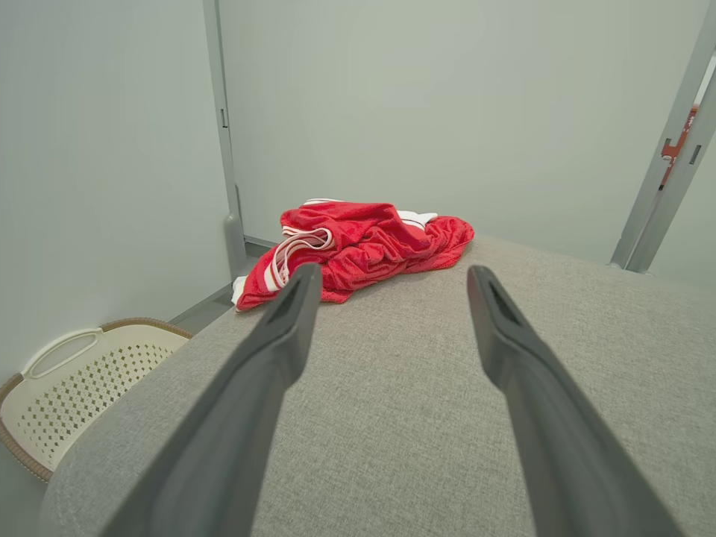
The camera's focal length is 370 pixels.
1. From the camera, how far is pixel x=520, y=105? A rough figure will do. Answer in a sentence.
It's about 68 cm away.
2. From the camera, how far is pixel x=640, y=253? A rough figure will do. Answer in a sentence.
It's about 71 cm away.
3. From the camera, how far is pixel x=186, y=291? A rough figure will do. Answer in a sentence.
It's about 78 cm away.
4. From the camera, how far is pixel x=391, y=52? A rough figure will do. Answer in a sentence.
It's about 74 cm away.
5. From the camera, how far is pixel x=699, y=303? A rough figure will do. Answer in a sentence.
It's about 38 cm away.
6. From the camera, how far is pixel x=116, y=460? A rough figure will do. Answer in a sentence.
It's about 24 cm away.
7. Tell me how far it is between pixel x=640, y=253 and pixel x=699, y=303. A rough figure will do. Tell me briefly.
About 39 cm apart.
